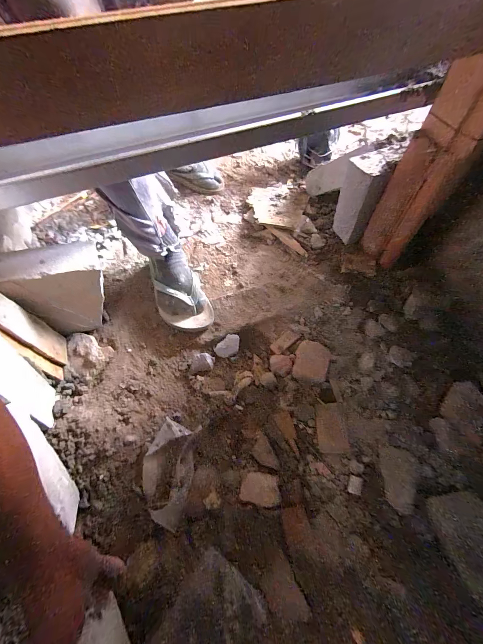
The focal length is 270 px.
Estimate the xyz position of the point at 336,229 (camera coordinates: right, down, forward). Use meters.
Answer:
(0.254, -0.247, 0.734)

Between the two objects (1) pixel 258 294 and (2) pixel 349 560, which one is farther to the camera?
(1) pixel 258 294

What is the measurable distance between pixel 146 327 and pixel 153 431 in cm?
22.9

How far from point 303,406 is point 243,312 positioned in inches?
9.74

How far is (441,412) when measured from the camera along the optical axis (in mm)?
537

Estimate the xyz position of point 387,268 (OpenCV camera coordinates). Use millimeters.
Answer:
(354, -129, 665)

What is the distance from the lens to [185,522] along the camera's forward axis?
18.35 inches

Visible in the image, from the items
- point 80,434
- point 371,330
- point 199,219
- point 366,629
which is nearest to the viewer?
point 366,629

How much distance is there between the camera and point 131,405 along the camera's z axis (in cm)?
56.0

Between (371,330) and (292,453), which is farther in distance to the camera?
(371,330)

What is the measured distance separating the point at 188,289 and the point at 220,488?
1.321ft

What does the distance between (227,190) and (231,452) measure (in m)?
0.79

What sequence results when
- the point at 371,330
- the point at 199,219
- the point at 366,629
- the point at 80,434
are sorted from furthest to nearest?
the point at 199,219
the point at 371,330
the point at 80,434
the point at 366,629

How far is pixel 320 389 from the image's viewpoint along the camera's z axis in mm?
582

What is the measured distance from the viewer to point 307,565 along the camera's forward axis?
0.44 metres

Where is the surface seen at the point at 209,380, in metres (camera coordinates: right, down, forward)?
(-0.067, 0.124, 0.584)

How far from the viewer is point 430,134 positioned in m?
0.47

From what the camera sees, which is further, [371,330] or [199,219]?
[199,219]

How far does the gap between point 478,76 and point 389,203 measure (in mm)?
216

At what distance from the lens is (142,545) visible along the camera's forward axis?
44.9 centimetres

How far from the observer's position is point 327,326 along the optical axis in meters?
0.64

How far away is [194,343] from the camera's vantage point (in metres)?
0.61

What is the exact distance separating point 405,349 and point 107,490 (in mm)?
650
